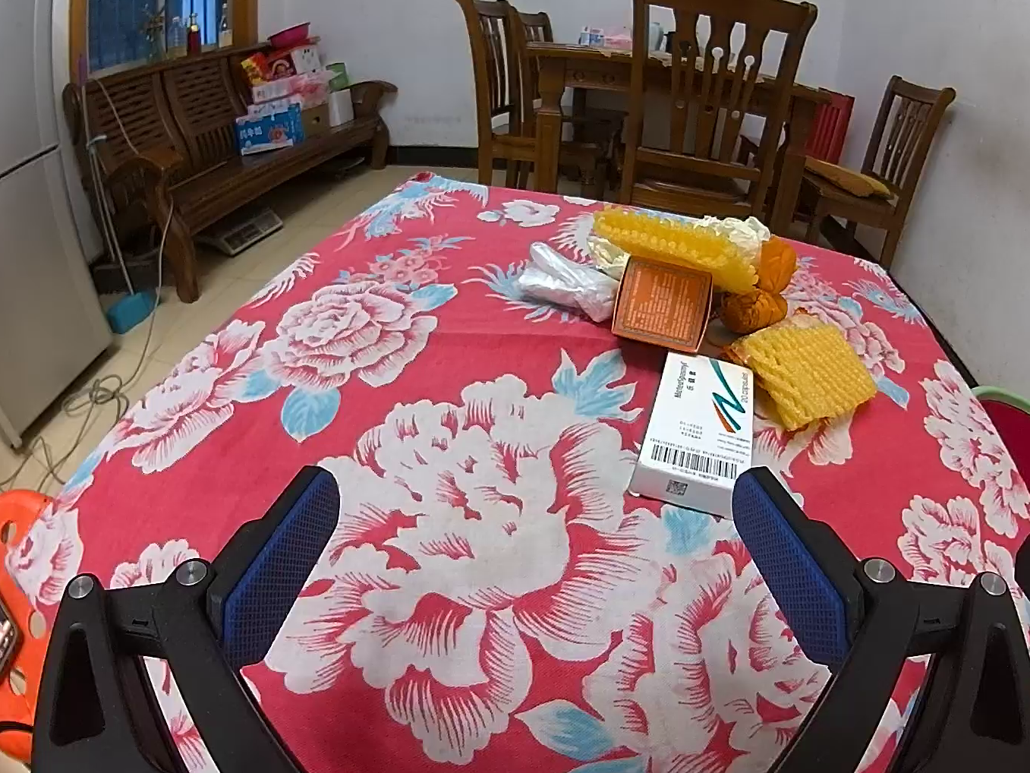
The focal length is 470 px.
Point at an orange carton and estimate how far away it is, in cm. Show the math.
Pixel: (662, 307)
Edge pixels: (618, 295), (708, 315)
Size in the image = √((708 − 618)² + (315 − 295)²) = 92 px
True size ≈ 5.1 cm
Depth = focal length × true size / size in the image = 470 × 5.1 / 92 = 26.1 cm
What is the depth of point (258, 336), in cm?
26.9
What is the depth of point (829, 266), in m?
0.43
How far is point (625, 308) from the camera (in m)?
0.25
